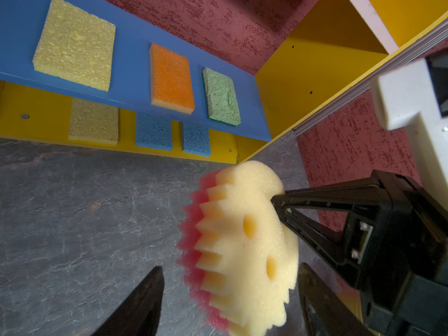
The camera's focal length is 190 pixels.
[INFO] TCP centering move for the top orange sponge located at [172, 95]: 9.8 cm to the left and 4.5 cm up
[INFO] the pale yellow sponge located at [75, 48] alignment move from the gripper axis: 20.8 cm to the left and 10.6 cm up
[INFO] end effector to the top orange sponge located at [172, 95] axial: 27.0 cm
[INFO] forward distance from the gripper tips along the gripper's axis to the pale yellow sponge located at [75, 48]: 22.8 cm
